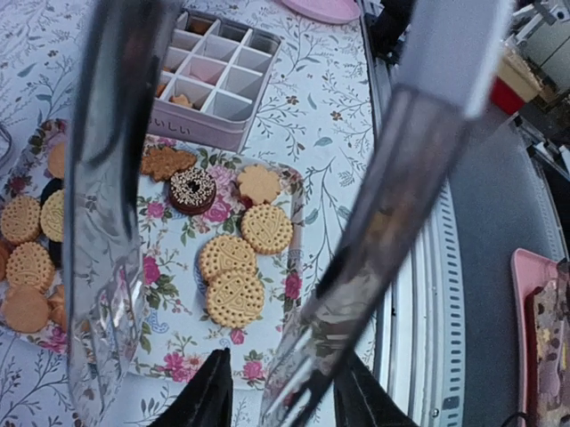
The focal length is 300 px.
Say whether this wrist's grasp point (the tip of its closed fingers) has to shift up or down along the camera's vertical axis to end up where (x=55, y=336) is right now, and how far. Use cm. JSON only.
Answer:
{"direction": "down", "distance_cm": 5.0}

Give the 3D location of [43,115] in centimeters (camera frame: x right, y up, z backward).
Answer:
(-27.3, 10.8, -26.1)

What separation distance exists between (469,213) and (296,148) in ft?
0.920

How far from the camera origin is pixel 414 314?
11.63 inches

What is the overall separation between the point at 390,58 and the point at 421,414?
1.903ft

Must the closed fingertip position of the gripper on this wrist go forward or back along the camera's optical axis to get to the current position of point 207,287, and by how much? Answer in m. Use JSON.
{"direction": "forward", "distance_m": 0.150}

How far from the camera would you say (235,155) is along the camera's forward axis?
29.5 cm

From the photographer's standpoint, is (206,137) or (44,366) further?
(206,137)

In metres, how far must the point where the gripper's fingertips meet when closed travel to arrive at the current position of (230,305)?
0.142

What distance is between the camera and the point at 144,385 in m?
0.195

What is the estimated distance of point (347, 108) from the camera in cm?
40.8

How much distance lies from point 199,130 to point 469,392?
42.1cm

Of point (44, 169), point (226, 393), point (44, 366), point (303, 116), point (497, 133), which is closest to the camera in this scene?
point (226, 393)

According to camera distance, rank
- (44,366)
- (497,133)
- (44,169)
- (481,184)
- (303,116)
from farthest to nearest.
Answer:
(497,133), (481,184), (303,116), (44,169), (44,366)

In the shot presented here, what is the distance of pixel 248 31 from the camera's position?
342mm

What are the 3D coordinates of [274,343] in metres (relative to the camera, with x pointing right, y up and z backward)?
(-0.007, -0.114, -0.240)

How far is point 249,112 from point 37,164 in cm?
22.6

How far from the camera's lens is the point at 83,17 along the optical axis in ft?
1.136

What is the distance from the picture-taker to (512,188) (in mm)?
482

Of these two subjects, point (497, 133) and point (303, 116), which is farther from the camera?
point (497, 133)

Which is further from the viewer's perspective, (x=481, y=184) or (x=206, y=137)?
(x=481, y=184)

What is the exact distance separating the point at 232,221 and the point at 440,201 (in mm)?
286

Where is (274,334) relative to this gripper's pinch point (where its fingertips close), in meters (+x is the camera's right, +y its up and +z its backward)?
(-0.007, -0.054, -0.150)

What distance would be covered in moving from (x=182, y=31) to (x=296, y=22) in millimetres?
263

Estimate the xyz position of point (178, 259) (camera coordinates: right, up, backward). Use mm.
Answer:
(-88, -42, -246)

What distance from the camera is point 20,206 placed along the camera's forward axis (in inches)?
7.99

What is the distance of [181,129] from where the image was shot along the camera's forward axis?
27.8 centimetres
